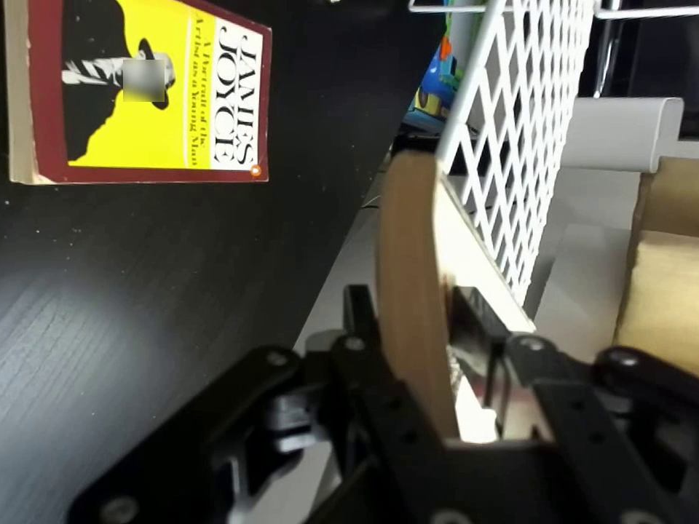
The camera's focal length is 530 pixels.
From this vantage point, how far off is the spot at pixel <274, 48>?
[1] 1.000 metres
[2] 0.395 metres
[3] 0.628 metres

[2] 0.395 metres

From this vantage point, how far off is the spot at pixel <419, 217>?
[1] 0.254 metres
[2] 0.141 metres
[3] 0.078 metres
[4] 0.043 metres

[2] 0.141 metres

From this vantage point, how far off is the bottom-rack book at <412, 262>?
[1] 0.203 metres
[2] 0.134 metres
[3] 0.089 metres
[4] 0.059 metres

[2] 0.134 metres

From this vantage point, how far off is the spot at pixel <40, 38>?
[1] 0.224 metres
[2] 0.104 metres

[1] 0.224 metres

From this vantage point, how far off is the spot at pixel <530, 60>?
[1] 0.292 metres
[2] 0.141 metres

[1] 0.292 metres

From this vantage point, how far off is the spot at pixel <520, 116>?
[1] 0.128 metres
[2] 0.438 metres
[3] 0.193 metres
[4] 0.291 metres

[4] 0.291 metres

